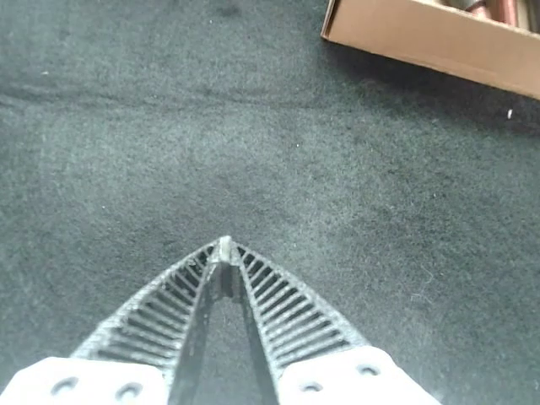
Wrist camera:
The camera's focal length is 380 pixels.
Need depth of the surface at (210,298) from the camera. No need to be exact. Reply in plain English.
Around 11 centimeters.
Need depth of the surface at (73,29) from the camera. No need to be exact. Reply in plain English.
Around 18 centimeters.
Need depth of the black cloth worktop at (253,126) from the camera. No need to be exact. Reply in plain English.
Around 18 centimeters.
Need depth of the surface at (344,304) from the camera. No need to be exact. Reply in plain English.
Around 16 centimeters.
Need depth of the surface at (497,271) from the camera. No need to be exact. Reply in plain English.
Around 17 centimeters.
